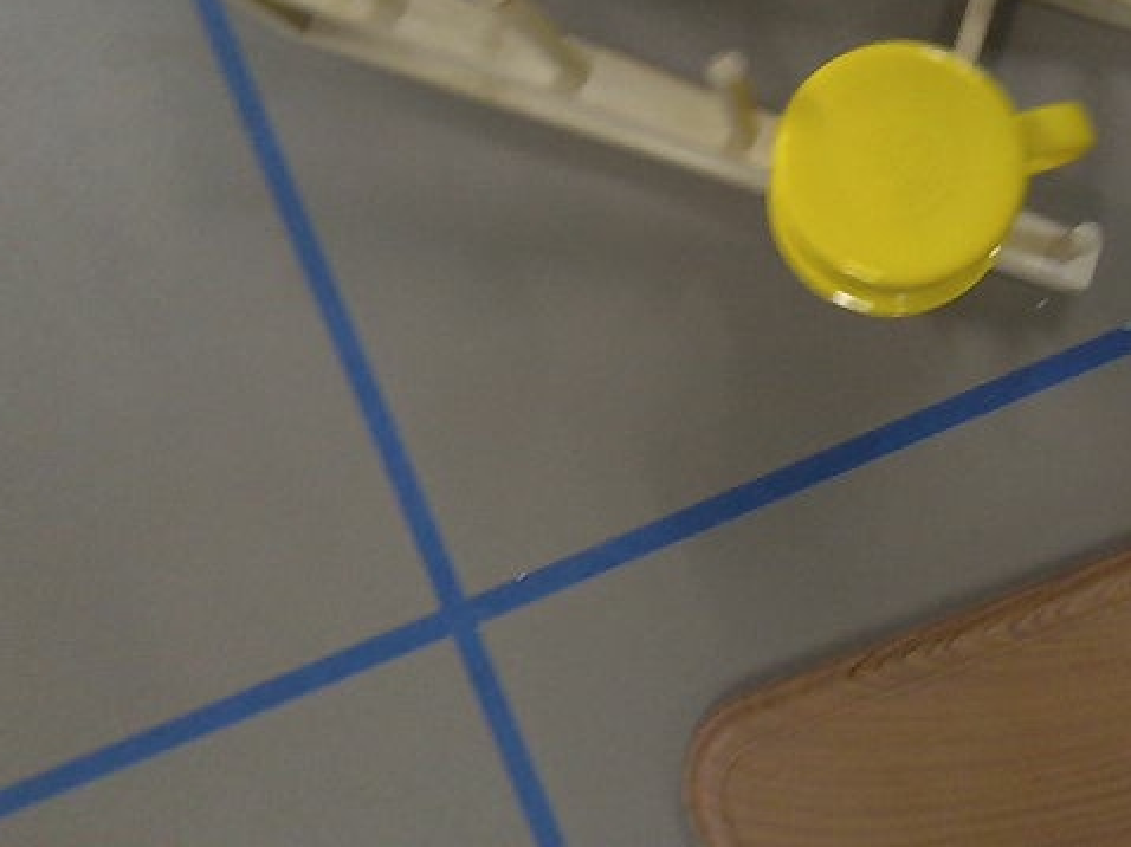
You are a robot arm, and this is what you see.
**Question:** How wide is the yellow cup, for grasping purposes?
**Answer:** around 2.6 inches

